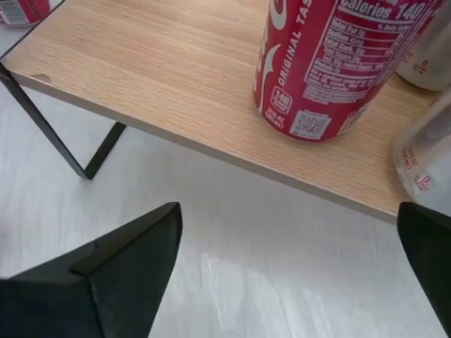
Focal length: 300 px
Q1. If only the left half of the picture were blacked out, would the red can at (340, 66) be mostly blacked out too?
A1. No.

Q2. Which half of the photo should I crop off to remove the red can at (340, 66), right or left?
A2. Right.

